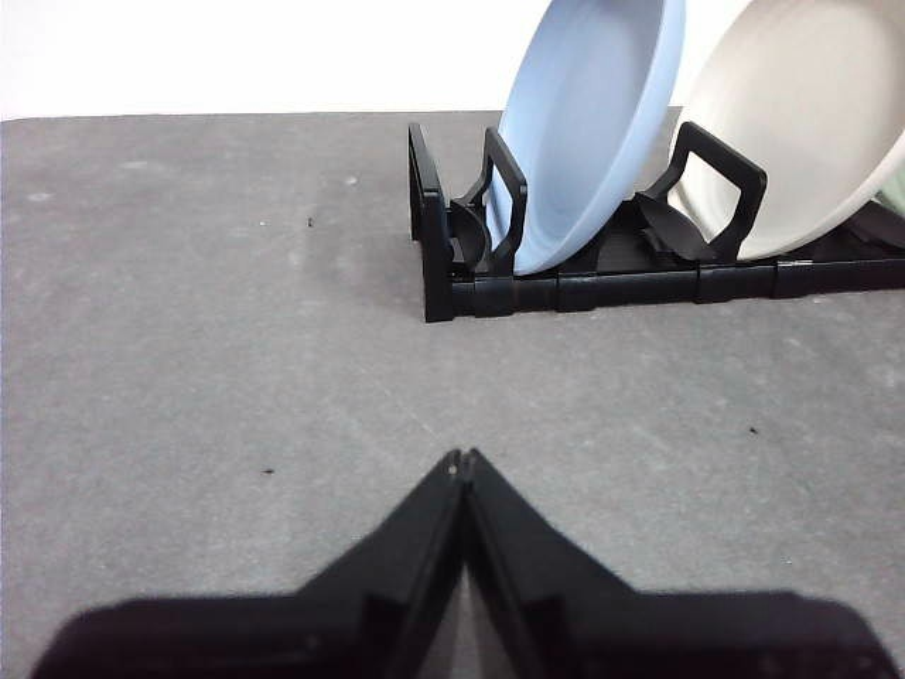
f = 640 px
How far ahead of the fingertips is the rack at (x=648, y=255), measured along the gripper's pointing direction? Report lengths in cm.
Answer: around 31.6 cm
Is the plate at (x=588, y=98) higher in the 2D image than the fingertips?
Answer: yes
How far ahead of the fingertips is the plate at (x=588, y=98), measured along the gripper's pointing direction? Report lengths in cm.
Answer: around 30.8 cm
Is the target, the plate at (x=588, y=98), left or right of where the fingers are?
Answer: right
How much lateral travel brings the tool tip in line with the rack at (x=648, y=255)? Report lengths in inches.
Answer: right: 4.8 in
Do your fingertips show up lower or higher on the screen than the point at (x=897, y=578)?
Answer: higher
